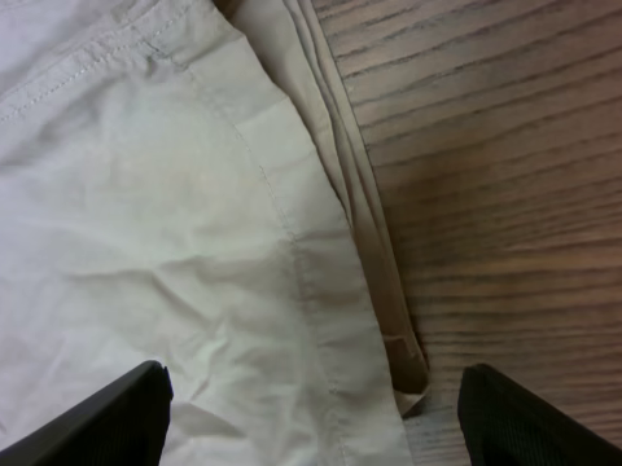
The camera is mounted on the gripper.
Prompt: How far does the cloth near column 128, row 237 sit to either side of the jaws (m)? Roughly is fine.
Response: left: 0.09 m

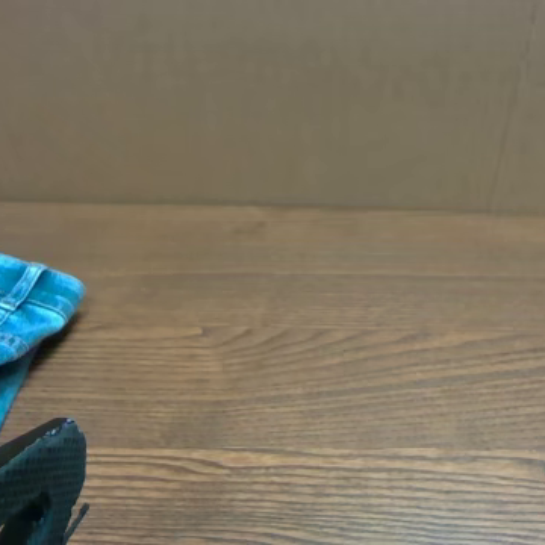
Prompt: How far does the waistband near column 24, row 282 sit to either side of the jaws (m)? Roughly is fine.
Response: left: 0.22 m

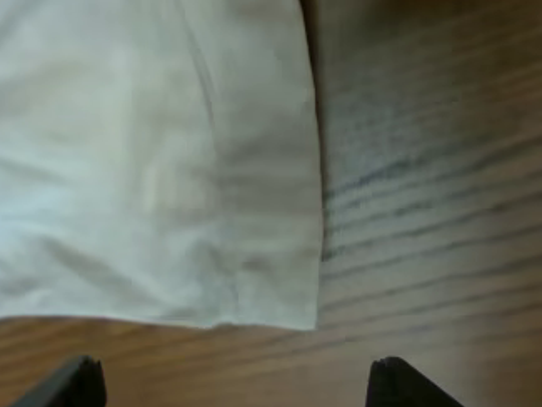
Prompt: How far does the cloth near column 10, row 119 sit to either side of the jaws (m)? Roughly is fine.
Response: left: 0.07 m

